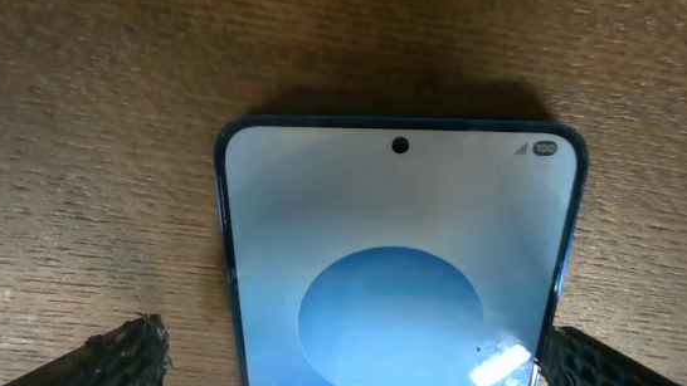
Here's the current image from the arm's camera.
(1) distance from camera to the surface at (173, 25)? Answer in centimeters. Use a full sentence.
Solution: From the lens, the surface at (173, 25) is about 8.5 centimeters away.
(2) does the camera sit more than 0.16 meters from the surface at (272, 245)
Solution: No
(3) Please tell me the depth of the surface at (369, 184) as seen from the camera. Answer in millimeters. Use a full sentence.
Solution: The depth of the surface at (369, 184) is 85 millimeters.
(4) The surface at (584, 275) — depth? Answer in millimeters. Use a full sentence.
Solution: The distance from the camera to the surface at (584, 275) is 99 millimeters.
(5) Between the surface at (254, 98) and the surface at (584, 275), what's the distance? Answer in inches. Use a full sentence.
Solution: The direct distance between the surface at (254, 98) and the surface at (584, 275) works out to 3.6 inches.
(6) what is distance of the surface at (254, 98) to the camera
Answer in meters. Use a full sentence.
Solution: The camera is separated from the surface at (254, 98) by 0.089 meters.
